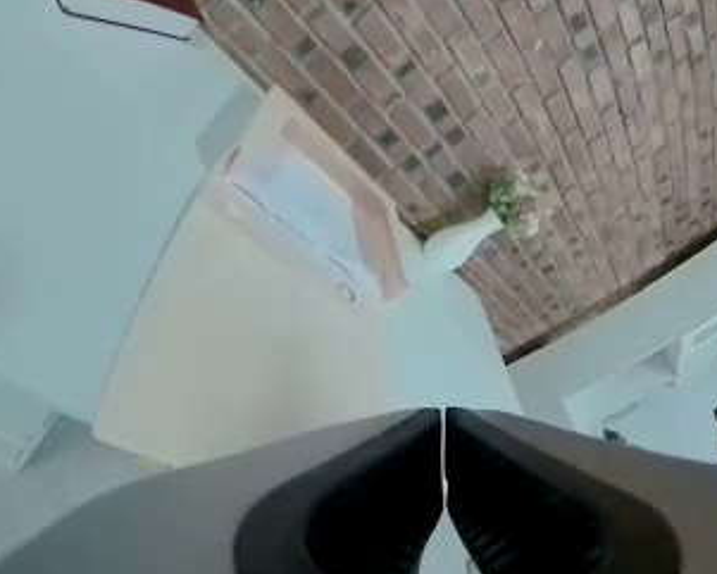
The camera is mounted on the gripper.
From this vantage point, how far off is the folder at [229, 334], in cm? 36.0 centimeters
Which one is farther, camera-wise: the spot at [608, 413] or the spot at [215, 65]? the spot at [608, 413]
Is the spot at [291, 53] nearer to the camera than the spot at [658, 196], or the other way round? the spot at [291, 53]
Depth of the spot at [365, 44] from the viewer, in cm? 62.8 centimeters
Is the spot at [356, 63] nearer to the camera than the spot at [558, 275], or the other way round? the spot at [356, 63]
